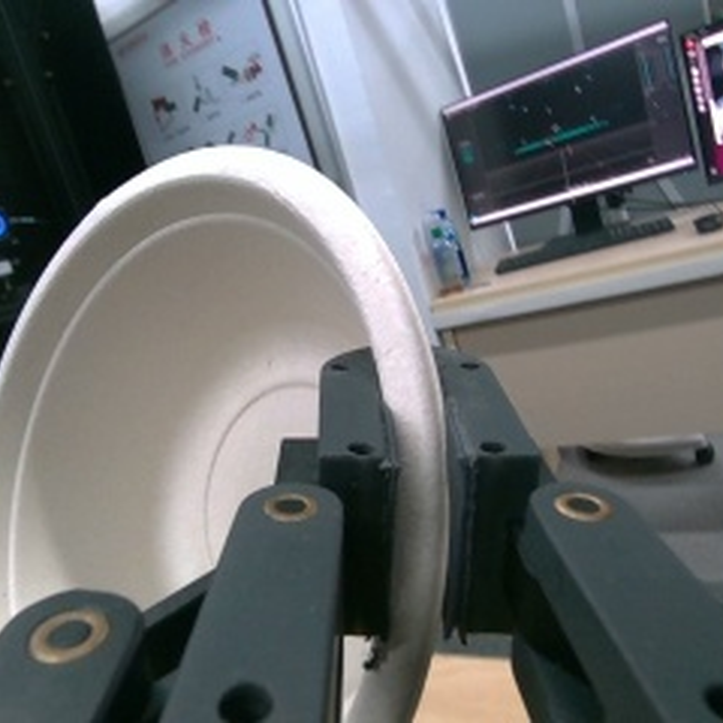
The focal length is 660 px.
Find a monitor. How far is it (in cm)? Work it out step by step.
Pixel: (579, 128)
Opposite edges: (462, 189), (685, 100)
Span in pixels = sqrt((685 - 462)**2 + (189 - 100)**2) = 240 px
True span ~ 59.4 cm
Depth = focal length * true span / span in pixels = 660 * 59.4 / 240 = 163.3 cm
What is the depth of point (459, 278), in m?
1.657
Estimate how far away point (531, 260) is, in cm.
168.5
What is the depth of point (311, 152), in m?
1.593
